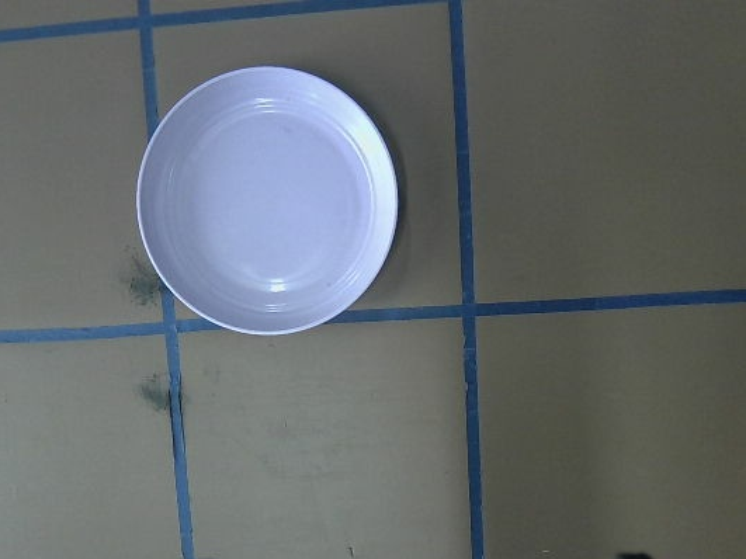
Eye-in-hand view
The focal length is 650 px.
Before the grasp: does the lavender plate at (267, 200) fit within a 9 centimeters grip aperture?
No
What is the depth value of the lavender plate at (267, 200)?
Estimated at 50.9 centimeters.
